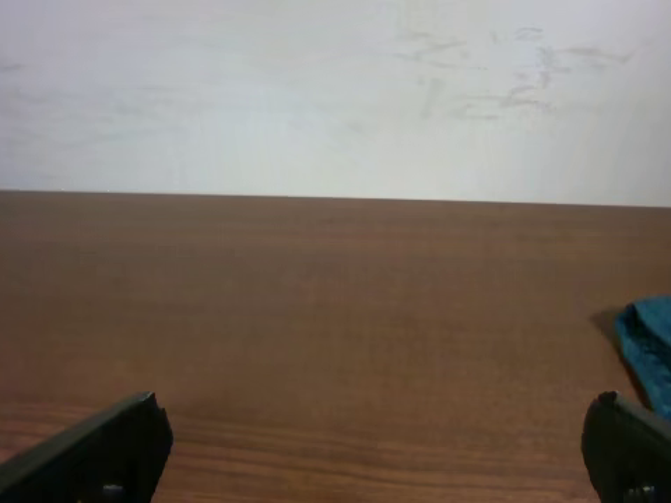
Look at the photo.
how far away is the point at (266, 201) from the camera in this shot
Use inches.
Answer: 24.7
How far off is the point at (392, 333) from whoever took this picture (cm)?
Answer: 38.0
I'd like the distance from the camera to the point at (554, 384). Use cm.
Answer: 31.7
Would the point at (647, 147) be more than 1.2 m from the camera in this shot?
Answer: no
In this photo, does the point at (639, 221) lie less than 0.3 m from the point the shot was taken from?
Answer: no
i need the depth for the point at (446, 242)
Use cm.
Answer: 50.9
